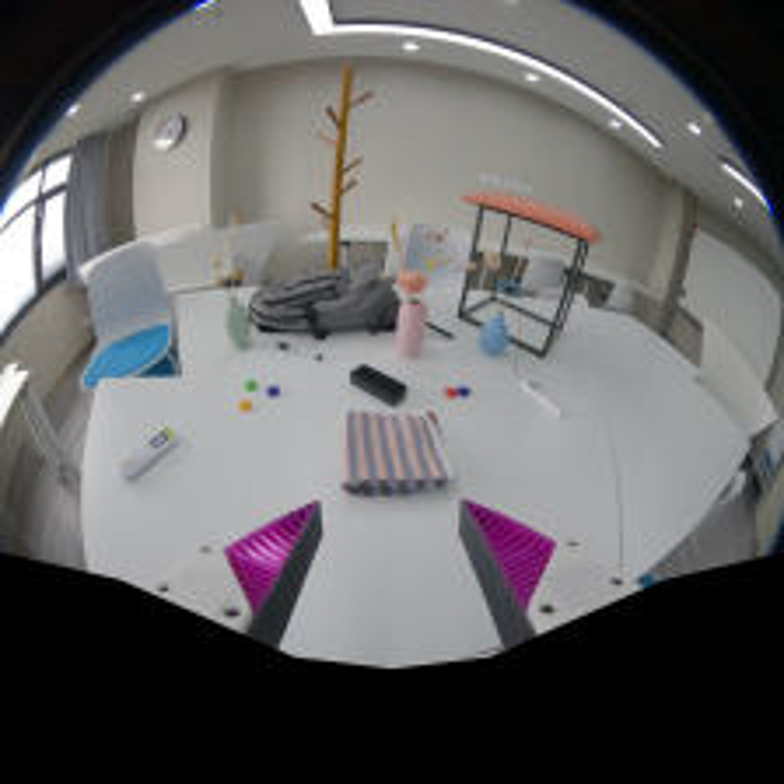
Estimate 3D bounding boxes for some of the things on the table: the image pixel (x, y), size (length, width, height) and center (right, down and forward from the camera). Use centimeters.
striped folded cloth: [383, 453], [18.0, 16.8, 3.8], [0.5, 10.8, 54.4] cm

